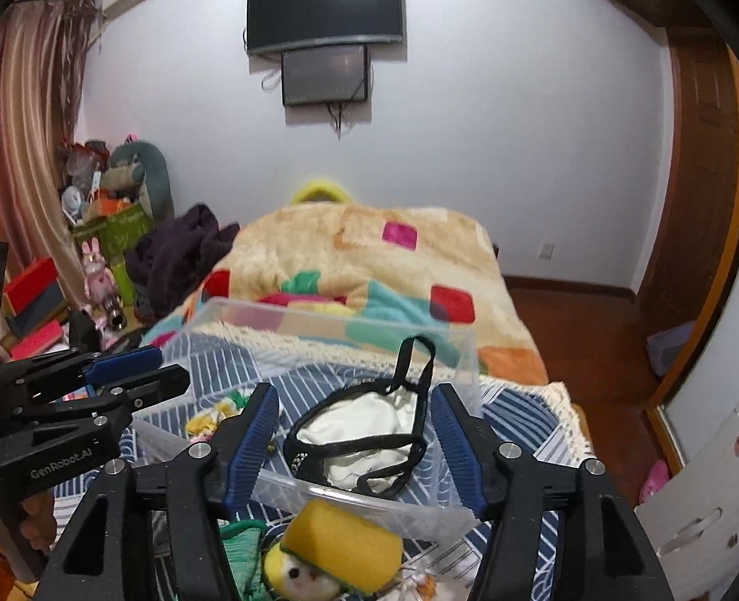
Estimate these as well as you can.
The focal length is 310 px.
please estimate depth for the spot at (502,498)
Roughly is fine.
6 cm
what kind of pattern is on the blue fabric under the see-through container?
it has white stripes on blue.
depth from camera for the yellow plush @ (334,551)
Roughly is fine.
12 cm
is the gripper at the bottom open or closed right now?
it's open
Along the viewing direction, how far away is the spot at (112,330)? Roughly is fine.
69 cm
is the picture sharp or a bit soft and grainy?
a bit soft and grainy
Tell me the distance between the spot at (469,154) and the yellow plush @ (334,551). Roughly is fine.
155 cm
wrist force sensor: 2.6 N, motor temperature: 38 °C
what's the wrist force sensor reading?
the wrist force sensor reads 2.6 N.
